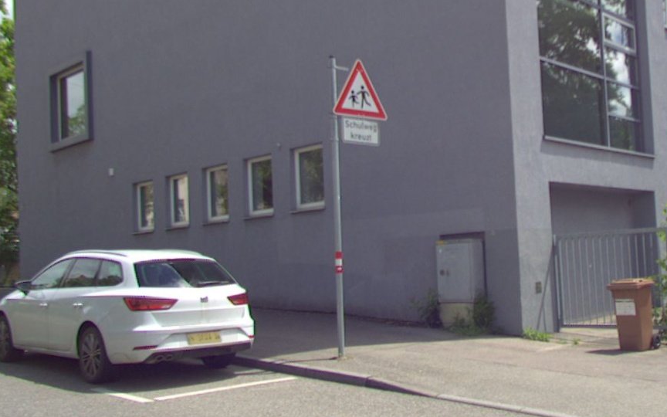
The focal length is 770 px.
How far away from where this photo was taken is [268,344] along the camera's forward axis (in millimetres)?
10694

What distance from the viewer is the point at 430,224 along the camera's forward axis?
12.6 m

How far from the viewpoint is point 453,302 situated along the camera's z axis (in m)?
12.0

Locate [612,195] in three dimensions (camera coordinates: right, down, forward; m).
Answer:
(5.41, -0.24, 14.40)

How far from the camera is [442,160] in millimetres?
12481

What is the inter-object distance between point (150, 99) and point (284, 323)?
28.4ft

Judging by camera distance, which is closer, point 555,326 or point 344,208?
point 555,326

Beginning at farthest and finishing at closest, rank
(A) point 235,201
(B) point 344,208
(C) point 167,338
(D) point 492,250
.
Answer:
(A) point 235,201
(B) point 344,208
(D) point 492,250
(C) point 167,338

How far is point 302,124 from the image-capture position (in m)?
15.2

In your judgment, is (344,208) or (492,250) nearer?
(492,250)

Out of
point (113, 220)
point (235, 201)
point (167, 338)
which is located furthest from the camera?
point (113, 220)

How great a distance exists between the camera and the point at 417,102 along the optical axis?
510 inches

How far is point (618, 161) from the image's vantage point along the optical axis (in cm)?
1367

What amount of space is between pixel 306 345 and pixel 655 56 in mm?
9597

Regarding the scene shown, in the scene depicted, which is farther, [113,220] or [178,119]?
[113,220]

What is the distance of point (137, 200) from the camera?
66.7 ft

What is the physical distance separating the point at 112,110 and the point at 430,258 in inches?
457

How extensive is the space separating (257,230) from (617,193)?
24.1 feet

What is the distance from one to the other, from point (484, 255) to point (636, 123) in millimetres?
5417

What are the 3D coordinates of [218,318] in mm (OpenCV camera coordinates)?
(-1272, 1203, 8867)

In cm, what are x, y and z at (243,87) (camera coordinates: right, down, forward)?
(-185, -247, 1669)

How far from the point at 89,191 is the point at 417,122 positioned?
1217cm

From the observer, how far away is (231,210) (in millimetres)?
16938
